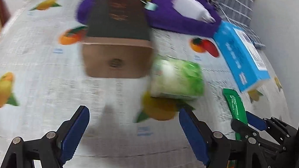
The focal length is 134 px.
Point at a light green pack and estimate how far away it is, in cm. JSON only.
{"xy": [178, 80], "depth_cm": 16.8}
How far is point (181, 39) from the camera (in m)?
0.252
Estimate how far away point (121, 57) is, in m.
0.145
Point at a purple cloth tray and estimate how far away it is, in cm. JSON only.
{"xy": [182, 19], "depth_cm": 23.8}
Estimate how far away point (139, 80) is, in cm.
18.4
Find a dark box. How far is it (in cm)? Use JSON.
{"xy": [117, 34], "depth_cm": 13.7}
